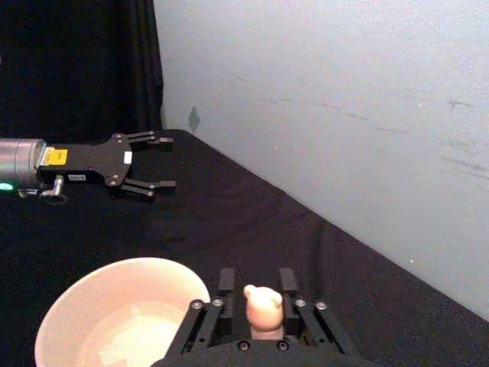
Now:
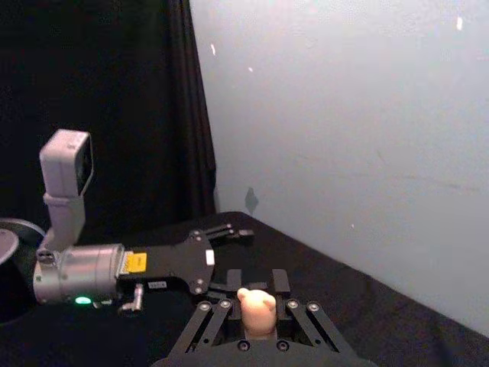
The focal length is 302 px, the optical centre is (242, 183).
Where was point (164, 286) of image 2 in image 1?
[84, 179]
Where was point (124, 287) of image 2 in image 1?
[47, 178]
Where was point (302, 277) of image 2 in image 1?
[226, 189]
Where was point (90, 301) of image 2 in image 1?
[13, 188]
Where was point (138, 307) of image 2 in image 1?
[57, 194]
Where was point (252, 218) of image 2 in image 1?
[194, 136]
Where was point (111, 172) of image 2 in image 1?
[47, 76]
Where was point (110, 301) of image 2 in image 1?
[35, 191]
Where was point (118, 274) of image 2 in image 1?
[38, 166]
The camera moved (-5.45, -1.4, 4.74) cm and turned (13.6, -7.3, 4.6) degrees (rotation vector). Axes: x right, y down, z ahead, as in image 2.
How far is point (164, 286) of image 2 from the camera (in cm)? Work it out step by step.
In image 1: (84, 179)
Lens distortion: small
Without the rotation = (84, 179) rotated by (-13.6, 7.3, -4.6) degrees = (129, 261)
Shift in x = 129 - 164 = -35 px
Pixels from centre = 129 - 242 = -113 px
Depth = (focal length * move right - pixels from centre * move ahead) / shift = (302 * (-5.45) - (-113) * 4.74) / (-35) = (-1645.9 - (-535.62)) / (-35) = -1110.28 / (-35) = 31.7 cm
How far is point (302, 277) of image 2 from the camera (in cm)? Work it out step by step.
In image 1: (226, 189)
Lens distortion: small
Without the rotation = (226, 189) rotated by (-13.6, 7.3, -4.6) degrees = (268, 262)
Shift in x = 268 - 302 = -34 px
Pixels from centre = 268 - 242 = 26 px
Depth = (focal length * move right - pixels from centre * move ahead) / shift = (302 * (-5.45) - 26 * 4.74) / (-34) = (-1645.9 - 123.24) / (-34) = -1769.14 / (-34) = 52.0 cm
